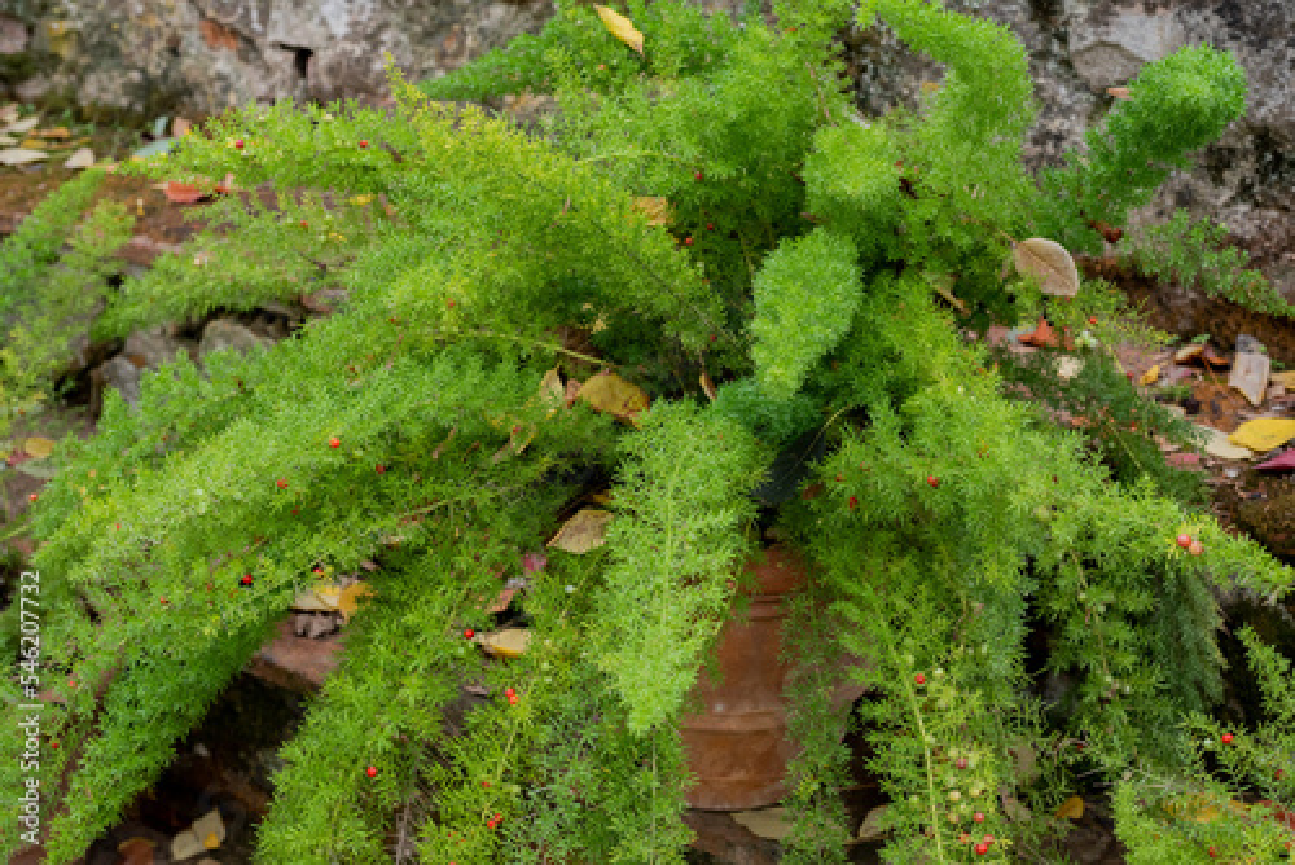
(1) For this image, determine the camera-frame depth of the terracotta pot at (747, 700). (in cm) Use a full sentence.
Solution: The terracotta pot at (747, 700) has a depth from the camera of 103.0 centimetres.
